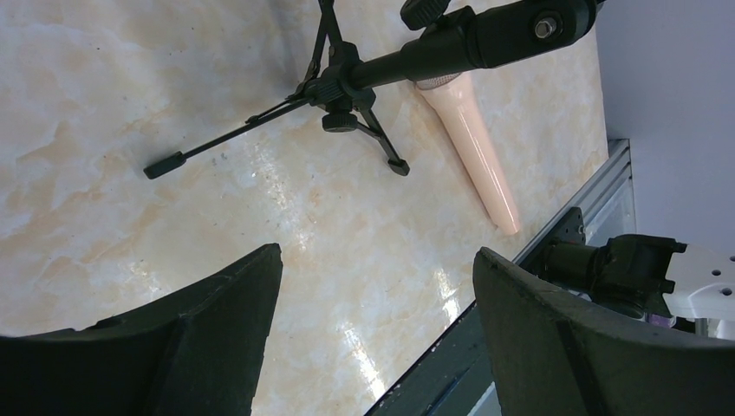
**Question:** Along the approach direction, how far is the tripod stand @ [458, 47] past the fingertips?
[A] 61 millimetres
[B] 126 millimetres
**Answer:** A

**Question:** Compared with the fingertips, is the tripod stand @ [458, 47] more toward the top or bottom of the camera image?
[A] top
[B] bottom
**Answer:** A

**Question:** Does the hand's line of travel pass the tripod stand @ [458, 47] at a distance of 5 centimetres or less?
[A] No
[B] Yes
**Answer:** A

